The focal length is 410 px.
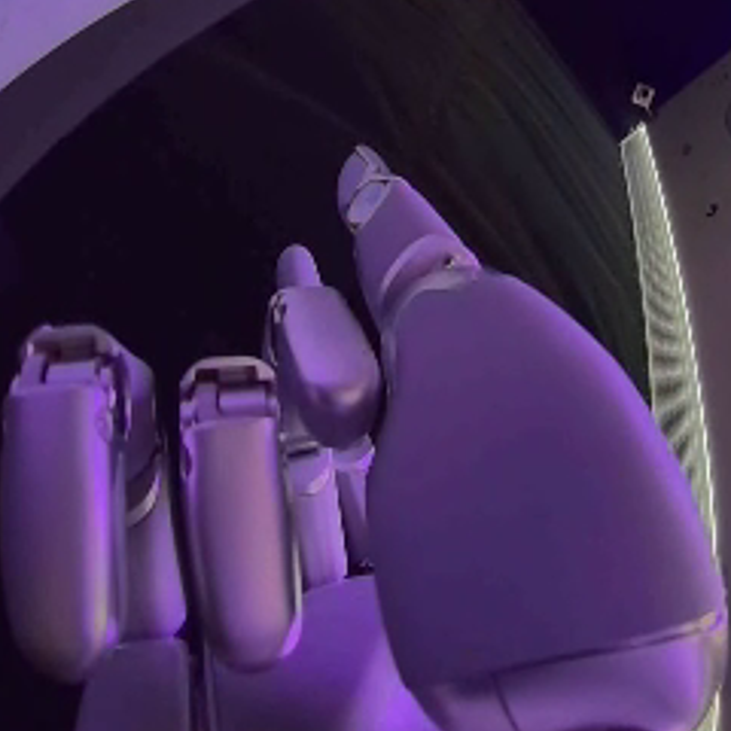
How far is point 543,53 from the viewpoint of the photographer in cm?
194.2

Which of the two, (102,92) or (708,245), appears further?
(708,245)

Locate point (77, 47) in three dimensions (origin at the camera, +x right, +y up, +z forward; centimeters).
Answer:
(-22.9, 18.9, 23.6)

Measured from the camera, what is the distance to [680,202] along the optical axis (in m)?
1.823

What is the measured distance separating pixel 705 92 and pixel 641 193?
862mm

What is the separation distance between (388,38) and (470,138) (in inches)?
13.73

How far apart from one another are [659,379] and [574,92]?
5.008 feet

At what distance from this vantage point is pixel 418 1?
3.974 ft

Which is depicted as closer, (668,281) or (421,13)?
(421,13)

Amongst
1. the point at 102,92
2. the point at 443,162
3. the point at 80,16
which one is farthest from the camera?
the point at 443,162

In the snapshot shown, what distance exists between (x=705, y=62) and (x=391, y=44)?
268.4 cm

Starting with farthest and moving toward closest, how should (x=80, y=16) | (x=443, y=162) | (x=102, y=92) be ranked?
1. (x=443, y=162)
2. (x=102, y=92)
3. (x=80, y=16)

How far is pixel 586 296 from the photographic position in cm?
133.3

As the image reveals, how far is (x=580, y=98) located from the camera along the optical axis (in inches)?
83.75

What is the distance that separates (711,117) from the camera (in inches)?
70.80

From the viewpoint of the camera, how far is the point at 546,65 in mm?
1891

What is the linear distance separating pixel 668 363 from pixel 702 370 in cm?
16.0

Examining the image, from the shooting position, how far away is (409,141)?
0.954 m

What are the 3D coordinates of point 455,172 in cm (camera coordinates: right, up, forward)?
(23.9, 42.1, 103.9)

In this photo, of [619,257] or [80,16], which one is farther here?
[619,257]

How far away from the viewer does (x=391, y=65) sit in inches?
39.20

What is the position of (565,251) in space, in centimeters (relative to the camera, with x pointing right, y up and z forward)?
(71.5, 32.6, 133.0)

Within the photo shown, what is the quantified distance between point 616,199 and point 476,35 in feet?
3.865
